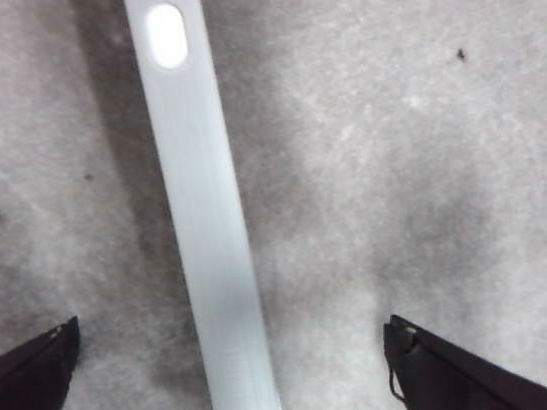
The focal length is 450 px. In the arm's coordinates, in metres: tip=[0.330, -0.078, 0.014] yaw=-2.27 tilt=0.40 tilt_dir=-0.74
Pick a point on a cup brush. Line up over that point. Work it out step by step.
Cup brush: at (206, 250)
Spot straight below the gripper: (233, 333)
Gap right in the image ~ -0.007 m
Gap up in the image ~ 0.023 m
Image right, in the arm's axes = (cos(yaw), sin(yaw)) = (cos(-2.27), sin(-2.27)) = (-0.644, -0.765)
Image up, in the arm's axes = (-sin(yaw), cos(yaw)) = (0.765, -0.644)
Move = gap right * image right + gap up * image up = -0.007 * (-0.644, -0.765) + 0.023 * (0.765, -0.644) = (0.022, -0.009) m
Target = tip + move = (0.330, -0.078) + (0.022, -0.009) = (0.352, -0.087) m
Distance to move = sqrt(0.022**2 + (-0.009)**2) = 0.024 m
Already lined up (within 0.02 m)? 0.024 >= 0.02, so no
